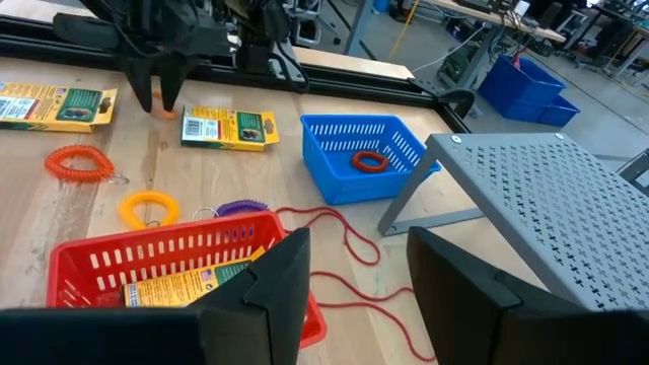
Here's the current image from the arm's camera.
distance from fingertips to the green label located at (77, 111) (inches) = 15.6
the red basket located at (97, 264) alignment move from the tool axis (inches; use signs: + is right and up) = (-6.7, -3.1)
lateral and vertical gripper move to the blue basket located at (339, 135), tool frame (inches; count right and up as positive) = (0.3, -1.6)
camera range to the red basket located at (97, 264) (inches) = 9.0
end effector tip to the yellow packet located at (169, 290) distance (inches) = 8.0
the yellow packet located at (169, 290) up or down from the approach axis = down
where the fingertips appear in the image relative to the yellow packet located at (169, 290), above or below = above
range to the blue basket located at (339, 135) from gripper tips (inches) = 13.7
